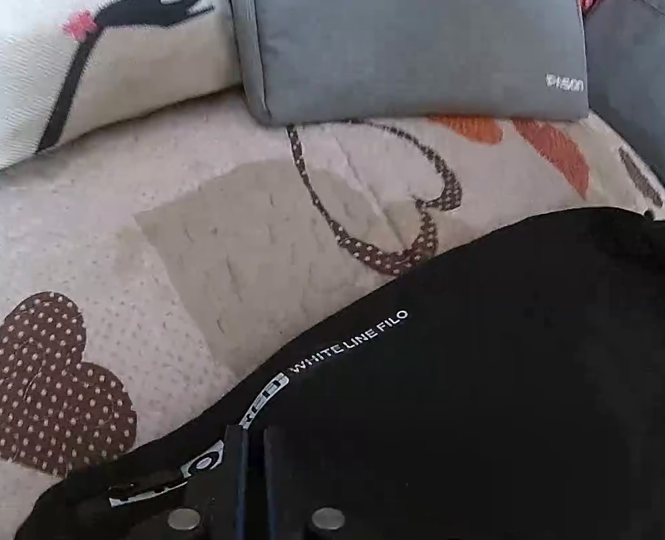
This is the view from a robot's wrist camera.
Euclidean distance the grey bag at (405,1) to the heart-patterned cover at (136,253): 23 cm
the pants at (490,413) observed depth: 15 cm
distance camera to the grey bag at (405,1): 23 cm
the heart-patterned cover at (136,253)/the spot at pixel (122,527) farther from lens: The heart-patterned cover at (136,253)
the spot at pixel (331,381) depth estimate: 15 cm
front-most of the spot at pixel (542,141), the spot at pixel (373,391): The spot at pixel (373,391)
